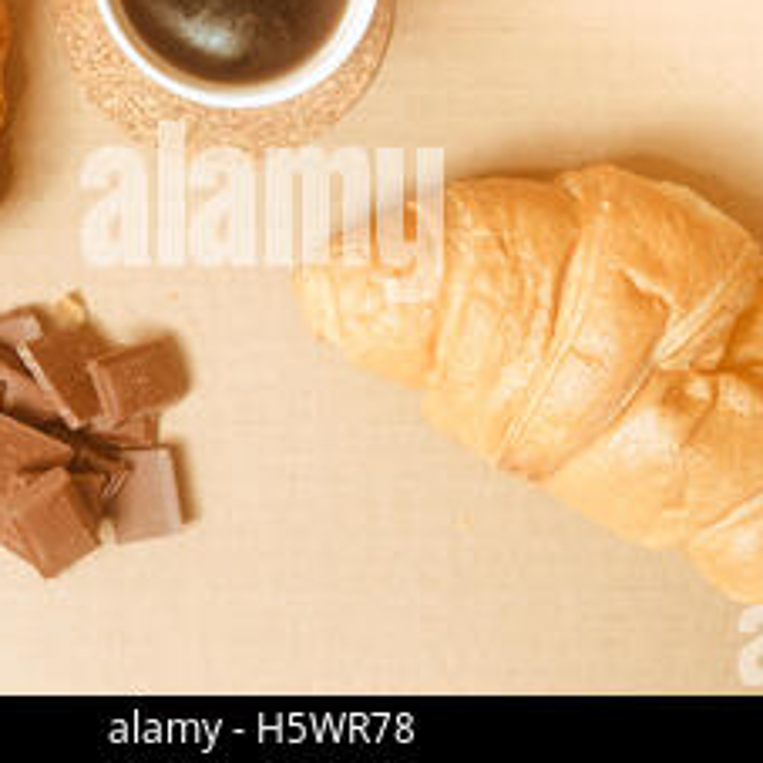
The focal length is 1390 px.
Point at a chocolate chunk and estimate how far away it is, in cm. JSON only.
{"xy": [11, 452], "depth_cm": 38.8}
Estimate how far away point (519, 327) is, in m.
0.353
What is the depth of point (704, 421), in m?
0.356
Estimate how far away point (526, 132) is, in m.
0.406
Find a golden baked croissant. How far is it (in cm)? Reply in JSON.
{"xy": [626, 374], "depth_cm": 34.9}
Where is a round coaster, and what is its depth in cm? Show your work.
Location: (166, 105)
Edges: (55, 21), (344, 112)
Apparent size = √((344 - 55)² + (112 - 21)²) = 303 px
Real size ≈ 8.6 cm
Depth = focal length · real size / apparent size = 1390 · 8.6 / 303 = 39.5 cm
